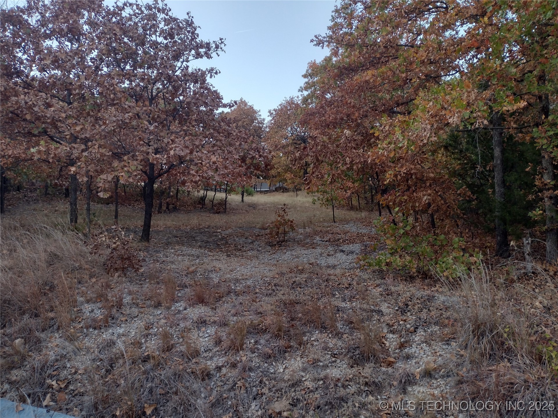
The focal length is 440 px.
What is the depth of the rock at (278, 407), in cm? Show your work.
Endpoints: (268, 412), (288, 401)
Real span ≈ 17.7 cm
Span in pixels = √((288 − 268)² + (412 − 401)²) = 23 px
Distance = focal length × real span / span in pixels = 440 × 17.7 / 23 = 338.6 cm
